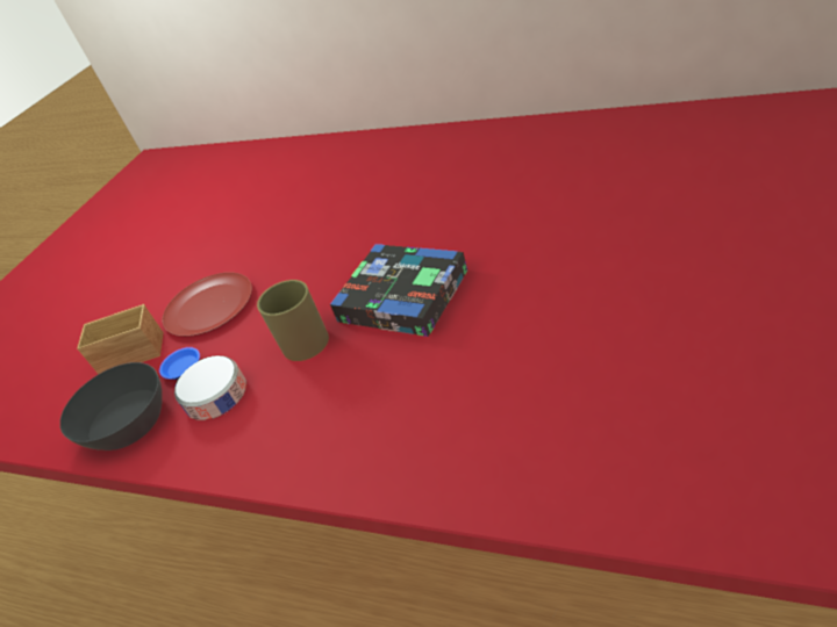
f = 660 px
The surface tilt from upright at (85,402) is 21°.
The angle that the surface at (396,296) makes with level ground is 0°.
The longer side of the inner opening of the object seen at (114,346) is 8.8 centimeters.
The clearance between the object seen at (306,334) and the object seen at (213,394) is 5.8 centimeters.
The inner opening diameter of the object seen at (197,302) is 14.2 centimeters.
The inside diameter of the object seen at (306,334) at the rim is 6.3 centimeters.
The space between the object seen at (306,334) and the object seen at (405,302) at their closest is 1.9 centimeters.
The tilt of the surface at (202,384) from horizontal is 0°.
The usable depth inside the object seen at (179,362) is 0.8 centimeters.
